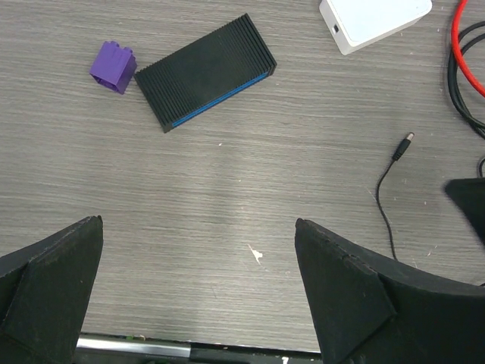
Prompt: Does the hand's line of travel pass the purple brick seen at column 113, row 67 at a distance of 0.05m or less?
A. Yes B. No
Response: B.

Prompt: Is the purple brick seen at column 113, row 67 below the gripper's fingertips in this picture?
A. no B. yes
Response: A.

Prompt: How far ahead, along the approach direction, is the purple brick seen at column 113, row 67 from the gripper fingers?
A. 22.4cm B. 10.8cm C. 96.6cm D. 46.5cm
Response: A.

